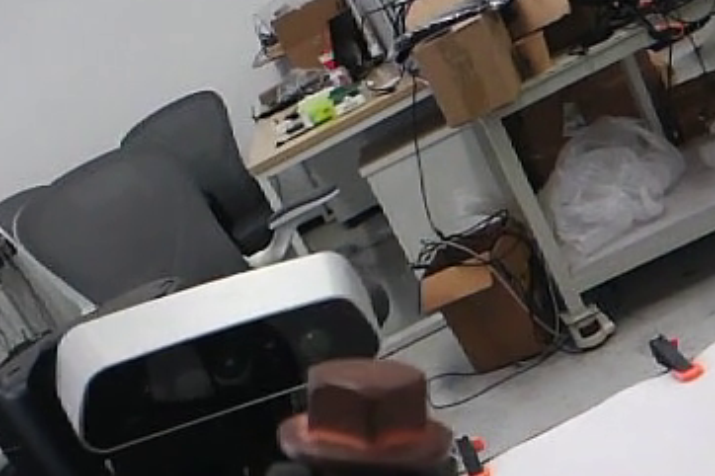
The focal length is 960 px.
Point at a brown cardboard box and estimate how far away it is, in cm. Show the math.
Pixel: (467, 66)
Opposite edges: (430, 89), (513, 51)
Size in the image = sqrt((513 - 430)**2 + (89 - 51)**2) = 91 px
Physical size ~ 19.5 cm
Depth = focal length * physical size / size in the image = 960 * 19.5 / 91 = 205.7 cm
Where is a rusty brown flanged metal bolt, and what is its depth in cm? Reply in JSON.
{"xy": [366, 435], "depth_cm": 10.5}
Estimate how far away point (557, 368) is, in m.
2.289
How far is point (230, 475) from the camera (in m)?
0.219
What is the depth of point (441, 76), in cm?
210.0
